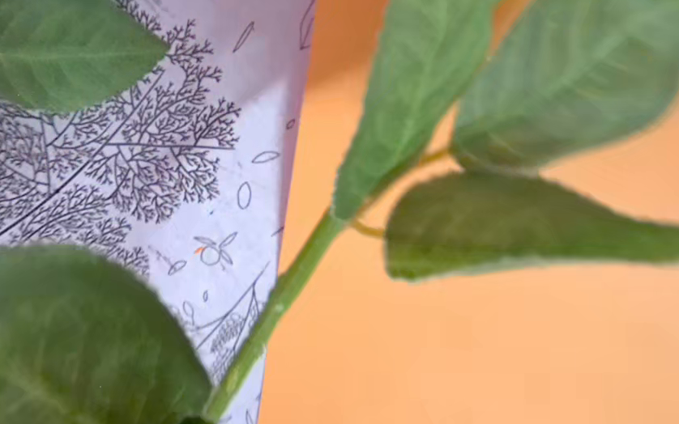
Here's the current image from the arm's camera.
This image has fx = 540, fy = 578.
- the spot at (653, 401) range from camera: 7.4 inches
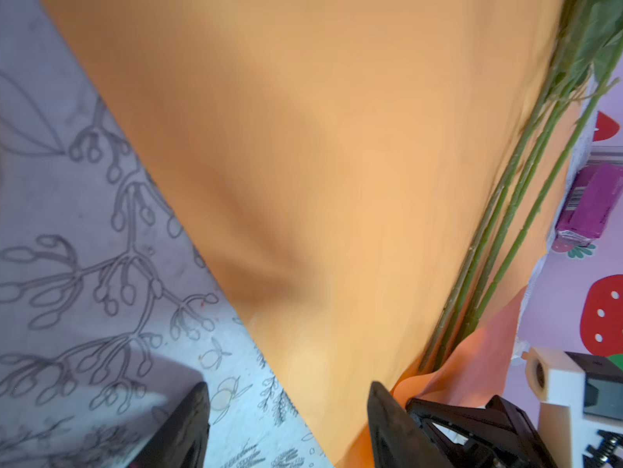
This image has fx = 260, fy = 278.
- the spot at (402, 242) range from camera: 6.0 inches
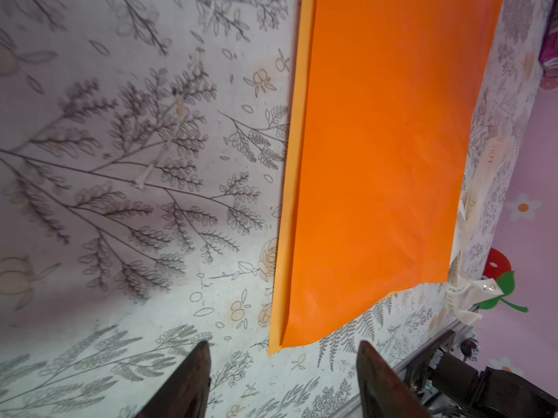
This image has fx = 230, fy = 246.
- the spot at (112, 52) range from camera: 3.6 inches
